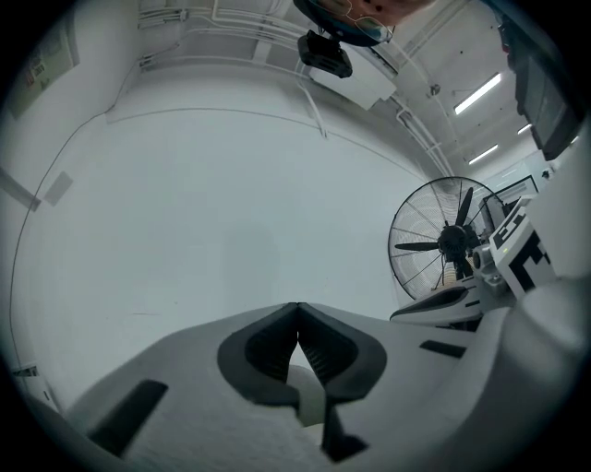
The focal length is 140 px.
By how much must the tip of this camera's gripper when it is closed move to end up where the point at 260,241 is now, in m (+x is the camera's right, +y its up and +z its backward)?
(-0.148, 0.029, -0.434)

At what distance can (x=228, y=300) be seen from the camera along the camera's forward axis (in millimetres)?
432

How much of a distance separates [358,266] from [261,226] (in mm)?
541

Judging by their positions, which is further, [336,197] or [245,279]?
[336,197]

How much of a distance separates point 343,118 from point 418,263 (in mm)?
1660

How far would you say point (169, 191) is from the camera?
444 millimetres

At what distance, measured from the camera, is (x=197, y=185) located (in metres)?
0.500

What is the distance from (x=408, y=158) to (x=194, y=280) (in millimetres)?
3367

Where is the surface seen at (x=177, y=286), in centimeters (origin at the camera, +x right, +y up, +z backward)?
(-40.3, -17.3, -37.6)

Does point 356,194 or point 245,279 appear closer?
point 245,279

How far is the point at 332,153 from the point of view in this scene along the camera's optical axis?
0.945m

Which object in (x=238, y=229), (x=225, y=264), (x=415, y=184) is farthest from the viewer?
(x=415, y=184)

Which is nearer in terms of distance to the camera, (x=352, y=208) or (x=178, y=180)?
(x=178, y=180)

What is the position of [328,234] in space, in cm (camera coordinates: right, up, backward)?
(16.2, 0.6, -68.9)

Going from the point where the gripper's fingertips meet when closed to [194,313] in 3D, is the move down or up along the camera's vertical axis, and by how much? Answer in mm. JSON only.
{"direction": "down", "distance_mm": 210}

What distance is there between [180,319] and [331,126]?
1.656m

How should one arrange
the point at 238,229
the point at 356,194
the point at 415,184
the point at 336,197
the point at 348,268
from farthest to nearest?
the point at 415,184
the point at 356,194
the point at 336,197
the point at 348,268
the point at 238,229

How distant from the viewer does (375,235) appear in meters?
0.845

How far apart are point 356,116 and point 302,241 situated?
2094mm

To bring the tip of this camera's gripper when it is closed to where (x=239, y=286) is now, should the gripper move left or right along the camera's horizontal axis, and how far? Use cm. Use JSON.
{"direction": "left", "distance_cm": 20.9}

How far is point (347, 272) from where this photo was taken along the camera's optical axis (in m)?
0.665

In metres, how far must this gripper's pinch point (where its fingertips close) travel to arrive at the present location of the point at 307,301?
0.482

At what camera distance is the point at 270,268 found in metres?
0.526

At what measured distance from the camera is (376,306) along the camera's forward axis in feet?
2.217

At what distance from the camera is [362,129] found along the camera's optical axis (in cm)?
139.6

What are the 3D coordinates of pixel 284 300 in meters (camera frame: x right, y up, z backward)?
(-0.043, -0.252, -0.506)

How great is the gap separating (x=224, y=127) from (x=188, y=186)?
0.454 m
